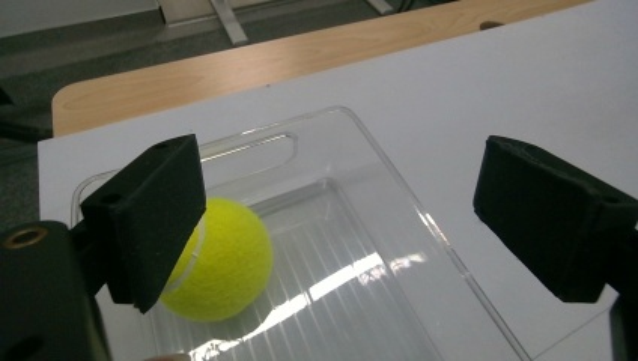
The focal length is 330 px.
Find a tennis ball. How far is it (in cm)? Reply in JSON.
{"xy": [218, 280], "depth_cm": 15.6}
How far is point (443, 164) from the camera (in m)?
0.284
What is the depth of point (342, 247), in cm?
23.2
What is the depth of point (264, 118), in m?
0.303
